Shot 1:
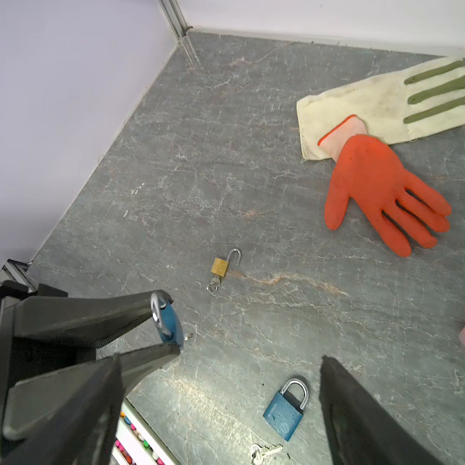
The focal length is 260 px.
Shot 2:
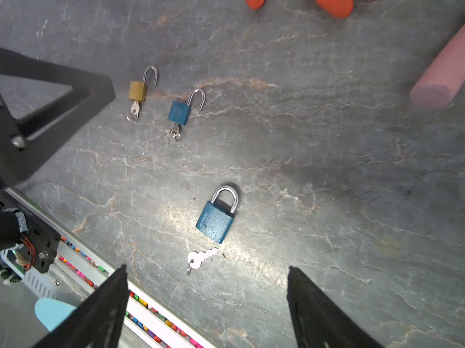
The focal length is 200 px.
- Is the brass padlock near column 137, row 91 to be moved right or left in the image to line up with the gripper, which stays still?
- Right.
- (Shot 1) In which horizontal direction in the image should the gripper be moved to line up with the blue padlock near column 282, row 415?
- Right.
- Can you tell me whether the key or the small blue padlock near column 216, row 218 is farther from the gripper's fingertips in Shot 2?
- The key.
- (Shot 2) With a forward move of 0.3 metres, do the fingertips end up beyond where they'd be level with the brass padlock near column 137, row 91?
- Yep.
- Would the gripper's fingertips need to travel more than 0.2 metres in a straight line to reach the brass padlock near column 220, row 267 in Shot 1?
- Yep.
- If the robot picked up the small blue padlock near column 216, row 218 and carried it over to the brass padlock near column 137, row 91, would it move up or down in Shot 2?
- Up.
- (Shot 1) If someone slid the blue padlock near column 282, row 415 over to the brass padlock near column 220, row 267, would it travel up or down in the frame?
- Up.
